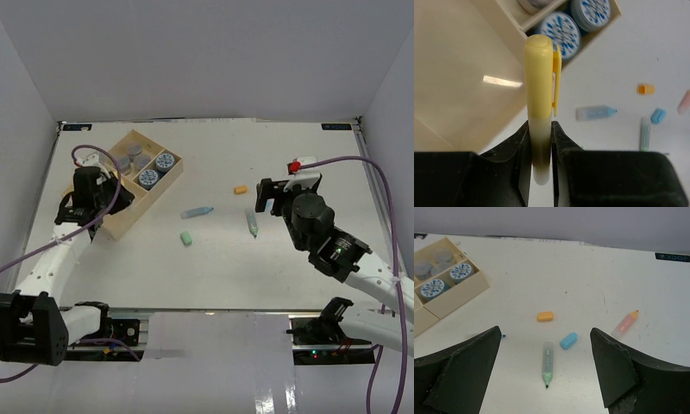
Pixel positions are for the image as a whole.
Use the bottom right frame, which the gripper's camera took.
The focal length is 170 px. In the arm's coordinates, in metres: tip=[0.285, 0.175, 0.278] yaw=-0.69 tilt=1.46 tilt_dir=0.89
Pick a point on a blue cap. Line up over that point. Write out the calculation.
Blue cap: pixel (568, 341)
Going straight down, the gripper lands at: (557, 384)
Offset right in the image ≈ 0.029 m
Offset up in the image ≈ 0.094 m
Image right, in the arm's axes = (cos(yaw), sin(yaw)) = (cos(-0.69), sin(-0.69)) = (0.771, -0.637)
Image up, in the arm's axes = (-sin(yaw), cos(yaw)) = (0.637, 0.771)
Move = offset right * image right + offset up * image up = 0.029 * (0.771, -0.637) + 0.094 * (0.637, 0.771) = (0.082, 0.054) m
Goal = tip + move = (0.285, 0.175) + (0.082, 0.054) = (0.367, 0.229) m
Length of the move = sqrt(0.082^2 + 0.054^2) = 0.098 m
Already lined up (within 0.02 m)? 0.098 >= 0.02, so no
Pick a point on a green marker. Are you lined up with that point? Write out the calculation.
Green marker: pixel (546, 363)
Going straight down, the gripper lands at: (557, 384)
Offset right in the image ≈ -0.024 m
Offset up in the image ≈ 0.044 m
Image right, in the arm's axes = (cos(yaw), sin(yaw)) = (cos(-0.69), sin(-0.69)) = (0.771, -0.637)
Image up, in the arm's axes = (-sin(yaw), cos(yaw)) = (0.637, 0.771)
Move = offset right * image right + offset up * image up = -0.024 * (0.771, -0.637) + 0.044 * (0.637, 0.771) = (0.010, 0.049) m
Goal = tip + move = (0.285, 0.175) + (0.010, 0.049) = (0.295, 0.224) m
Length of the move = sqrt(0.010^2 + 0.049^2) = 0.050 m
Lined up (within 0.02 m)? 0.050 >= 0.02, so no
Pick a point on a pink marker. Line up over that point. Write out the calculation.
Pink marker: pixel (625, 323)
Going straight down, the gripper lands at: (557, 384)
Offset right in the image ≈ 0.172 m
Offset up in the image ≈ 0.138 m
Image right, in the arm's axes = (cos(yaw), sin(yaw)) = (cos(-0.69), sin(-0.69)) = (0.771, -0.637)
Image up, in the arm's axes = (-sin(yaw), cos(yaw)) = (0.637, 0.771)
Move = offset right * image right + offset up * image up = 0.172 * (0.771, -0.637) + 0.138 * (0.637, 0.771) = (0.221, -0.003) m
Goal = tip + move = (0.285, 0.175) + (0.221, -0.003) = (0.506, 0.172) m
Length of the move = sqrt(0.221^2 + (-0.003)^2) = 0.221 m
Already lined up (within 0.02 m)? 0.221 >= 0.02, so no
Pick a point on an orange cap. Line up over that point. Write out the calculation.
Orange cap: pixel (545, 316)
Going straight down, the gripper lands at: (557, 384)
Offset right in the image ≈ -0.029 m
Offset up in the image ≈ 0.163 m
Image right, in the arm's axes = (cos(yaw), sin(yaw)) = (cos(-0.69), sin(-0.69)) = (0.771, -0.637)
Image up, in the arm's axes = (-sin(yaw), cos(yaw)) = (0.637, 0.771)
Move = offset right * image right + offset up * image up = -0.029 * (0.771, -0.637) + 0.163 * (0.637, 0.771) = (0.081, 0.144) m
Goal = tip + move = (0.285, 0.175) + (0.081, 0.144) = (0.366, 0.319) m
Length of the move = sqrt(0.081^2 + 0.144^2) = 0.165 m
Already lined up (within 0.02 m)? 0.165 >= 0.02, so no
